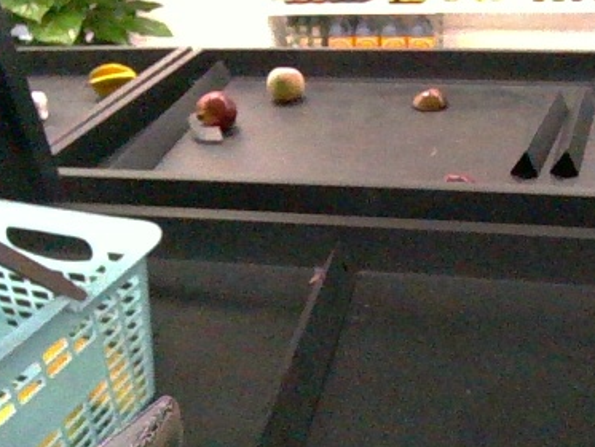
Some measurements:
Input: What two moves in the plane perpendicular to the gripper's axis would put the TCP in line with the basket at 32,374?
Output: 26.7 centimeters to the left / 21.7 centimeters down
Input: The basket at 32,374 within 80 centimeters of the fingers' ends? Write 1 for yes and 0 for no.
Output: 1
